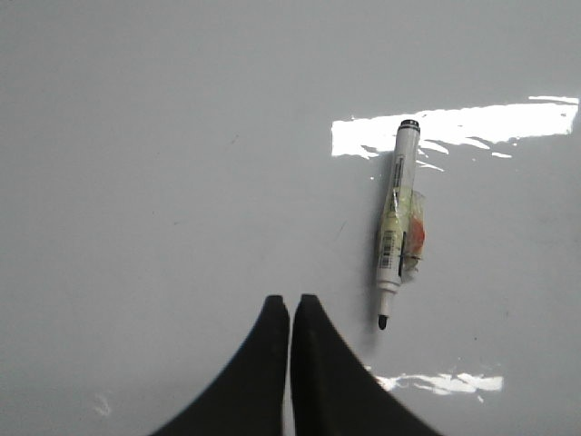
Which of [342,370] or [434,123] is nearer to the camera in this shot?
[342,370]

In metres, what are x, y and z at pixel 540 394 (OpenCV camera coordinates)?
(0.144, 0.112, 0.260)

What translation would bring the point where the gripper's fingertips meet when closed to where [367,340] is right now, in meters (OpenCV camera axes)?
(0.047, 0.052, 0.157)

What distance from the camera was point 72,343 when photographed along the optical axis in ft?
0.90

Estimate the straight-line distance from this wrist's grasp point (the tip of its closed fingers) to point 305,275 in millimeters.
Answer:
173

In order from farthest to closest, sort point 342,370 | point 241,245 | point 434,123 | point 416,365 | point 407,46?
point 407,46 → point 434,123 → point 241,245 → point 416,365 → point 342,370

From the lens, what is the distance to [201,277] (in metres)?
0.29

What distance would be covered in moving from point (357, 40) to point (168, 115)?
160mm

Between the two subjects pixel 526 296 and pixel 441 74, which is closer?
pixel 526 296

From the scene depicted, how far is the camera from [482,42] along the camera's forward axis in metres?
0.35

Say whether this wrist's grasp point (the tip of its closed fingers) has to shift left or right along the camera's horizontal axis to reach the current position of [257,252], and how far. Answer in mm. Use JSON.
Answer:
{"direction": "left", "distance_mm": 22}

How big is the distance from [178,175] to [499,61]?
25.8cm

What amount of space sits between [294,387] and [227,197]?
0.713 feet

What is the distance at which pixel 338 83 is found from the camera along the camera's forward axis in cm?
34.4

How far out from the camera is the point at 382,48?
35.5 centimetres

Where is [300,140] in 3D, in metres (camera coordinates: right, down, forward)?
(0.007, -0.044, 0.327)

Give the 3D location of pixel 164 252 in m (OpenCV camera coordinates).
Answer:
(-0.083, 0.034, 0.295)

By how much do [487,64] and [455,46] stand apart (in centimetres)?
2.9

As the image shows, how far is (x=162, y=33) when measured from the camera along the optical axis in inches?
14.39

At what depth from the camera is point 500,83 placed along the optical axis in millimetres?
340

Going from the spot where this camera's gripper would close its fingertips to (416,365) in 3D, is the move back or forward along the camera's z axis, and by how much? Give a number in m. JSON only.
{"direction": "forward", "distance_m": 0.151}

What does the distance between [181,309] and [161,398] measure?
0.05 meters

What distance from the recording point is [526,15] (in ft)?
1.19

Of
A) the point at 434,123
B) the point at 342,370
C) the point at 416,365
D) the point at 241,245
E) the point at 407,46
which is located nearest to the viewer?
the point at 342,370

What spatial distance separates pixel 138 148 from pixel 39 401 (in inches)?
6.69

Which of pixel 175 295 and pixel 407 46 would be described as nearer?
pixel 175 295

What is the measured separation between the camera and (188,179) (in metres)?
0.32
